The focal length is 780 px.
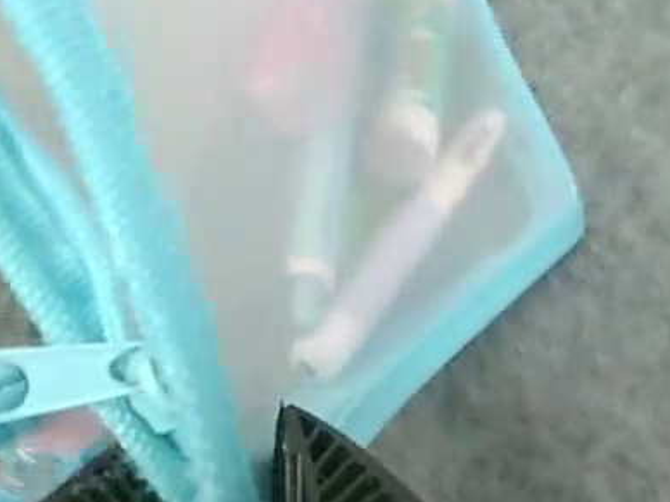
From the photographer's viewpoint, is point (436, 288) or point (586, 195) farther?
point (586, 195)

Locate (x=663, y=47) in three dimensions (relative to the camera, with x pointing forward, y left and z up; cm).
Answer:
(29.3, -11.5, 7.1)

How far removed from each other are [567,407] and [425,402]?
4.5cm

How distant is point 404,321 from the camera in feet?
0.737

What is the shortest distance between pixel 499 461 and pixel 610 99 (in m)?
0.132

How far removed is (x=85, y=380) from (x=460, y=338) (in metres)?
0.146

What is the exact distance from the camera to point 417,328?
0.743 feet

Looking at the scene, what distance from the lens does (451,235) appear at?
23.9cm

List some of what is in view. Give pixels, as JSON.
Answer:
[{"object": "pouch", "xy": [240, 104]}]

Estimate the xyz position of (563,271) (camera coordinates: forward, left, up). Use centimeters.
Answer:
(26.0, -7.3, -0.7)

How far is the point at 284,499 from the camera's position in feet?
0.393

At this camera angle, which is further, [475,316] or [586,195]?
[586,195]

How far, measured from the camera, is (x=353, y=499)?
0.358 feet

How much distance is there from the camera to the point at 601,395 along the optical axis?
0.818 feet

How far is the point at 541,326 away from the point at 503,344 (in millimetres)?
14

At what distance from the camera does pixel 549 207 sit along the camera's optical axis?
0.254 m

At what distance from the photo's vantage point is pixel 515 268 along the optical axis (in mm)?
244

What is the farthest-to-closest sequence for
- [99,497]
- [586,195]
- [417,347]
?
1. [586,195]
2. [417,347]
3. [99,497]
